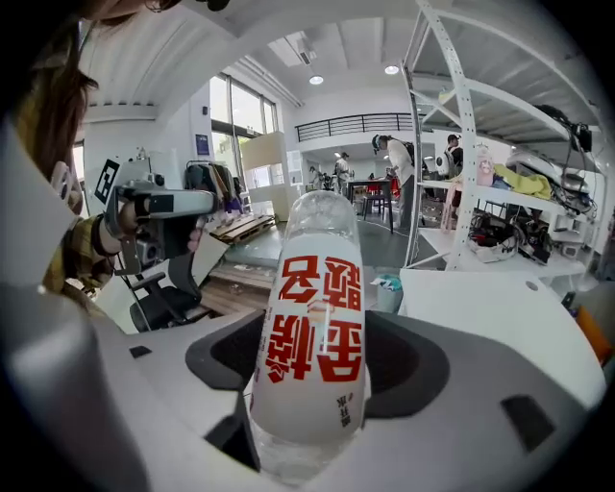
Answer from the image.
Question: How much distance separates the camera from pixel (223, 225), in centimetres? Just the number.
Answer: 242.8

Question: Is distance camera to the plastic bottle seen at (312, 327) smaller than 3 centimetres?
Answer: No

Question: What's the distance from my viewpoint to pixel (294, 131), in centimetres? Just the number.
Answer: 604.4

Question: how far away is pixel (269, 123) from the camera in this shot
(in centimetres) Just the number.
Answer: 488.8

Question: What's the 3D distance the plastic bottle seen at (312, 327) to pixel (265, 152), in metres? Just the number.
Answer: 3.391

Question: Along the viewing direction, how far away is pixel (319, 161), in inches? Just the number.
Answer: 267.9

